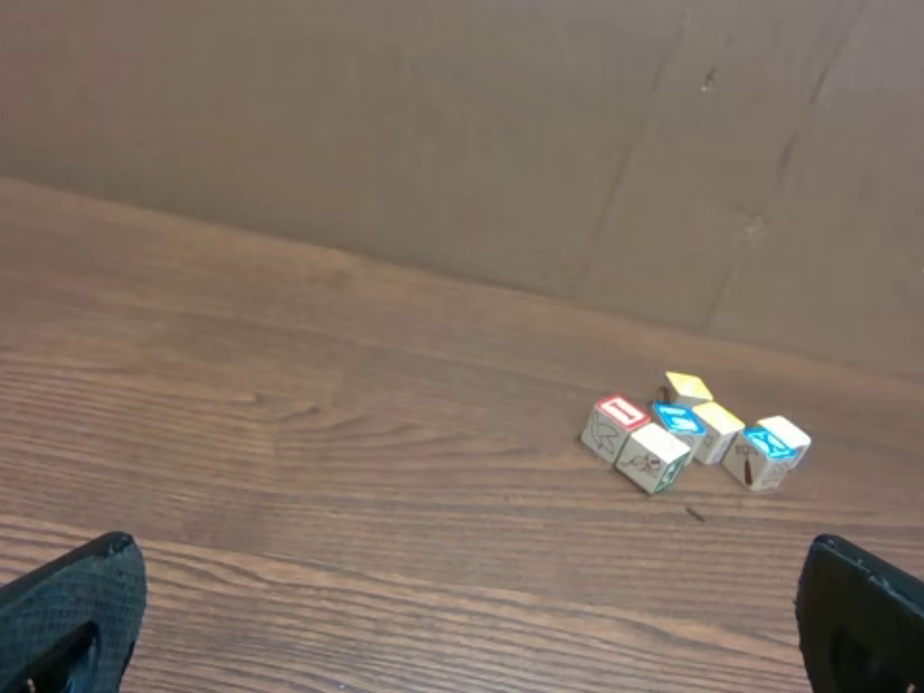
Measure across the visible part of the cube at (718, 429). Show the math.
Real size ≈ 4.1 cm
Edge pixels: (718, 405), (718, 462)
Size in the image = 462 − 405 = 57 px
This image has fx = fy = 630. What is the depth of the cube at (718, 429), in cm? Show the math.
Depth = focal length × real size / size in the image = 630 × 4.1 / 57 = 45.3 cm
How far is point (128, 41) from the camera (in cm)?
53.4
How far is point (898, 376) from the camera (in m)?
0.69
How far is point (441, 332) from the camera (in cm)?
51.8
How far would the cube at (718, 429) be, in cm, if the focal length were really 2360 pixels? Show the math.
Depth = focal length × real size / size in the image = 2360 × 4.1 / 57 = 169.8 cm
